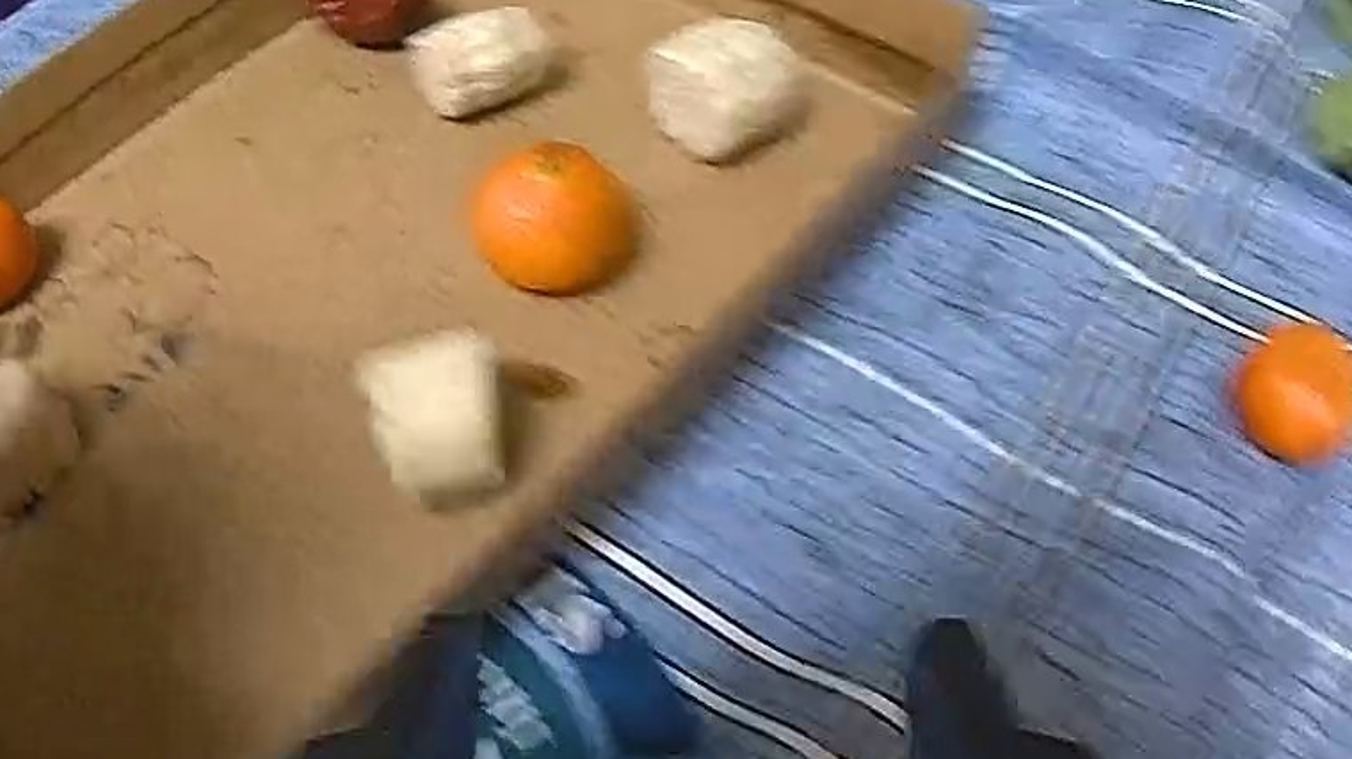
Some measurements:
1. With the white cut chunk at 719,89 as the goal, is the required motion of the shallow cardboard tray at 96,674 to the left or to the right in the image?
right
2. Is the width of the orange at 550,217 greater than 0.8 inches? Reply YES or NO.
YES
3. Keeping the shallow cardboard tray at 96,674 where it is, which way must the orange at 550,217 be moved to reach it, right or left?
left
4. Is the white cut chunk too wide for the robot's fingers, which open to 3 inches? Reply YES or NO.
NO
